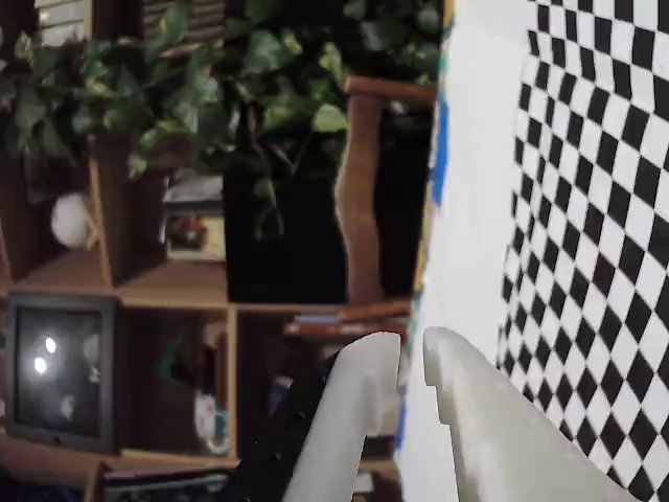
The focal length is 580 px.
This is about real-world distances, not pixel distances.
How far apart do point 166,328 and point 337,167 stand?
0.790 metres

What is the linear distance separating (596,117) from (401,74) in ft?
2.549

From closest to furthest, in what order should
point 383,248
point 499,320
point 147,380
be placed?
point 499,320 < point 383,248 < point 147,380

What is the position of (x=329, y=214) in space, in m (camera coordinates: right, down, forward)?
(-0.095, -0.066, 1.184)

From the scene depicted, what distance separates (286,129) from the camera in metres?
1.041

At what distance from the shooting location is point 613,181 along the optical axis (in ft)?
0.882

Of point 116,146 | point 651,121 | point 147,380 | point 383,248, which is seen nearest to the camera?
point 651,121

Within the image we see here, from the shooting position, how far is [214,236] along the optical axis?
4.468ft

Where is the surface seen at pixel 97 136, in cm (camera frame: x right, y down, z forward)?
(-67.6, -26.9, 121.9)

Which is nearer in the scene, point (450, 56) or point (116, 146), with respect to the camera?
point (450, 56)

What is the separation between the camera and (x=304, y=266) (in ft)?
4.190

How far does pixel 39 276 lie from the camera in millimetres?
1438

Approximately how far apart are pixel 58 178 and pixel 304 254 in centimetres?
85.8

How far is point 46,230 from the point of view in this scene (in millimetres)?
1538

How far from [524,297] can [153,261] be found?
4.430ft

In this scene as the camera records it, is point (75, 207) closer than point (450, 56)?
No

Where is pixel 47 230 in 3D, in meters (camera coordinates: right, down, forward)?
(-1.044, -0.052, 1.540)

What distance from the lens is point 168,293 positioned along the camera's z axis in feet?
4.616

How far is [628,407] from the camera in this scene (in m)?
0.246

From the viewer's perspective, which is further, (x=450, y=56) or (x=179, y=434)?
(x=179, y=434)

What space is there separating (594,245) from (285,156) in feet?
2.791

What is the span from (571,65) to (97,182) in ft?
4.078

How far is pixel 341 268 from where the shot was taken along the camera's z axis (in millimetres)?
1289
